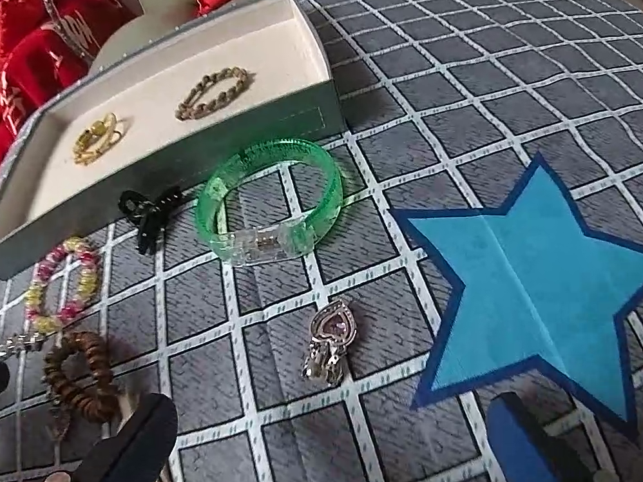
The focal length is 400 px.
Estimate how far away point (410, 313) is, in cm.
15.3
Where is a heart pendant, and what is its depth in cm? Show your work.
Pixel: (330, 340)
Edges: (321, 380), (342, 298)
Span in pixels = √((342 − 321)² + (380 − 298)²) = 85 px
True span ≈ 3.4 cm
Distance from the camera = focal length × true span ÷ span in pixels = 400 × 3.4 ÷ 85 = 16.0 cm
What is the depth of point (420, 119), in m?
0.20
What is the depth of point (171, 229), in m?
0.21
